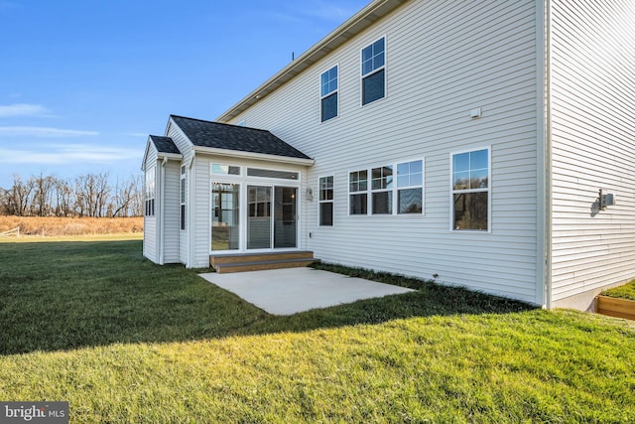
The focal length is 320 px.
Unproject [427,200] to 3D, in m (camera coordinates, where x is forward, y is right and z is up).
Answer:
(6.27, 2.13, 0.23)

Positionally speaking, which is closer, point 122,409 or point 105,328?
point 122,409

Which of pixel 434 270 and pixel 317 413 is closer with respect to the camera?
pixel 317 413

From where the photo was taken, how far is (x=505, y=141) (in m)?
5.11

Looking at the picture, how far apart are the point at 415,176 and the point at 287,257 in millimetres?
4054

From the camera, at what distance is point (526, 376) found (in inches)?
103

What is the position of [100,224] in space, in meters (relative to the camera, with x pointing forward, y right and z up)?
(25.22, -16.93, -1.01)

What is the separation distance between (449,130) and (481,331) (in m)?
3.68

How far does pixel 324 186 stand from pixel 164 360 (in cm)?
674

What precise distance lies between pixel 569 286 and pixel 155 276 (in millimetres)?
7834

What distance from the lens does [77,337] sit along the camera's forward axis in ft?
11.4

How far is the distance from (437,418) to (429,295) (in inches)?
132

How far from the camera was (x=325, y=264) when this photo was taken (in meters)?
8.72

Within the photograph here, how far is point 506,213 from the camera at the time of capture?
16.7ft

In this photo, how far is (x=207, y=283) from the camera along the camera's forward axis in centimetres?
636

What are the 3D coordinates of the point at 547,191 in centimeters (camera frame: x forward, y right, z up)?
(466, 332, 30)

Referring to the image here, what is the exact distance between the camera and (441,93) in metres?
6.11

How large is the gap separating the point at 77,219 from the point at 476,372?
103ft

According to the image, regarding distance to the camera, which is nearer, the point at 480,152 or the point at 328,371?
the point at 328,371

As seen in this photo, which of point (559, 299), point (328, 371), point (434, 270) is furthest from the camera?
point (434, 270)

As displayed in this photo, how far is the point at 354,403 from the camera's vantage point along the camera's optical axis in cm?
225

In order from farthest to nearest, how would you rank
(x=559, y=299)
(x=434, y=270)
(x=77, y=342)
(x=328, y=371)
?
(x=434, y=270) > (x=559, y=299) > (x=77, y=342) > (x=328, y=371)

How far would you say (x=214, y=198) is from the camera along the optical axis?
8.31 meters
